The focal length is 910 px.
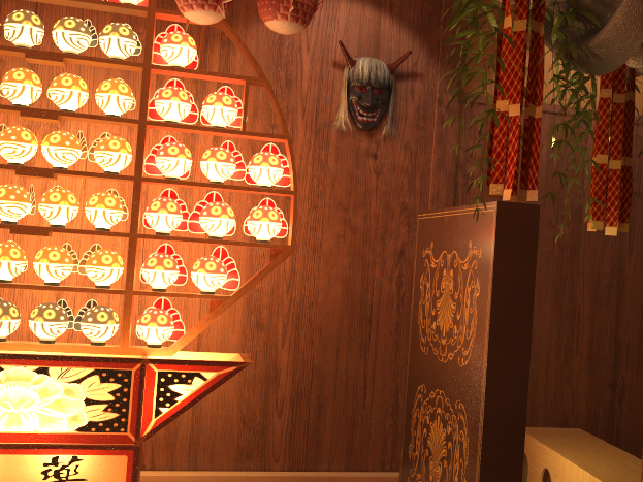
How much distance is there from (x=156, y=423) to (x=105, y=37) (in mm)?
1482

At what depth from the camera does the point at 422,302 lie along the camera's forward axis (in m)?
3.45

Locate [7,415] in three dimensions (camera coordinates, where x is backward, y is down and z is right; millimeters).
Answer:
(-3478, 625, -1106)

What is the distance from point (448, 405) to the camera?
3.10m

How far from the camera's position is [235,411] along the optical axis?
14.2ft

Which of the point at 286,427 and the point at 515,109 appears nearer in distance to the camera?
the point at 515,109

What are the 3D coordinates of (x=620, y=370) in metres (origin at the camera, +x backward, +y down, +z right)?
(-4.62, 0.68, 1.56)

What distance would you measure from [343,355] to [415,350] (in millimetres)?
967

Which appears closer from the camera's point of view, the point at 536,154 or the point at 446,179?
the point at 536,154

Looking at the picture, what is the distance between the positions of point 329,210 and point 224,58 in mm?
852

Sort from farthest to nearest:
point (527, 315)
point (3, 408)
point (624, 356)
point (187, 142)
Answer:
1. point (624, 356)
2. point (187, 142)
3. point (3, 408)
4. point (527, 315)

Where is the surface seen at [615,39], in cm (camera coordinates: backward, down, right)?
(-267, -61, 89)

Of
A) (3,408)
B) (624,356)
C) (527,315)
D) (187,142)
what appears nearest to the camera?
(527,315)

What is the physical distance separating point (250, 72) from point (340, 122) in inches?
18.6

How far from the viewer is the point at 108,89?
3.66 m

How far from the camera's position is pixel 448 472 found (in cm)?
305

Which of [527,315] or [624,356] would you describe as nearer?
[527,315]

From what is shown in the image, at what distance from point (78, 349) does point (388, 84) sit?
1.85m

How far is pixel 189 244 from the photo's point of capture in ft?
14.2

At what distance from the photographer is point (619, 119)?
3695mm

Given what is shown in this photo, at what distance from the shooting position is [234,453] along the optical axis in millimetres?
4333

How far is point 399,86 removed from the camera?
447cm

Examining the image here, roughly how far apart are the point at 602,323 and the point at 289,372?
1630mm
